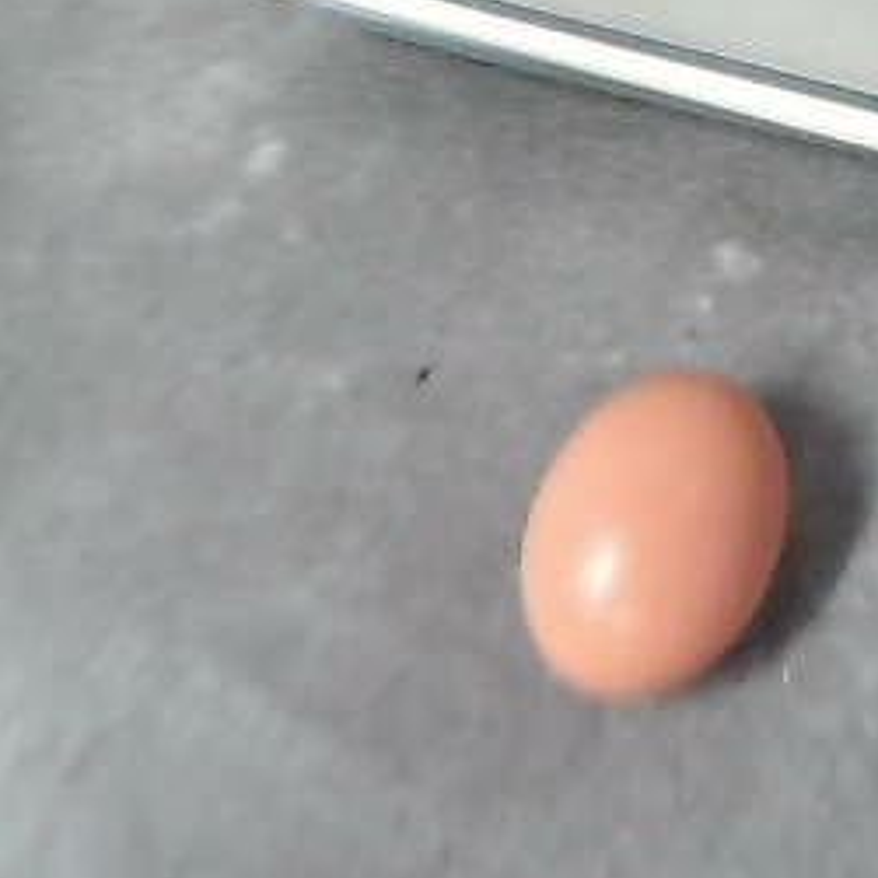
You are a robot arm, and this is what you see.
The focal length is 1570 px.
(1) Tell me how far into the scene the egg sits, measured from the camera. Use inches. Just the number.
Solution: 10.3
(2) Planning a pinch grasp: is the egg narrower than the 3 inches finger gap?
Solution: Yes
